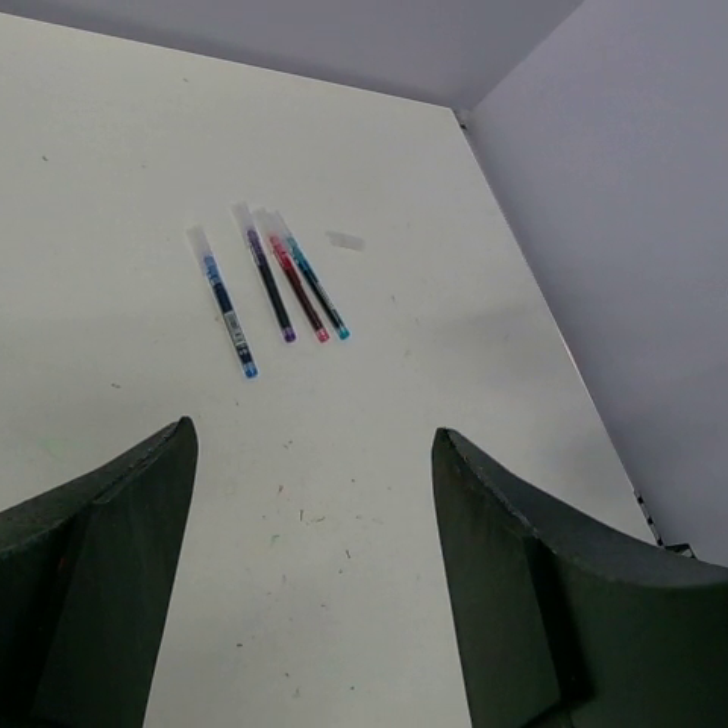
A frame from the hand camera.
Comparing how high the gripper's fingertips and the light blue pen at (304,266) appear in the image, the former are lower.
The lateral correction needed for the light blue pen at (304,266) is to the left.
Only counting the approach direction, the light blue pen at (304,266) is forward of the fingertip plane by 14.3 in.
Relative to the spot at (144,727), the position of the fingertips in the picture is higher.
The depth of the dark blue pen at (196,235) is 20.5 in.
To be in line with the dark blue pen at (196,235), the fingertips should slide 4.8 in to the left.
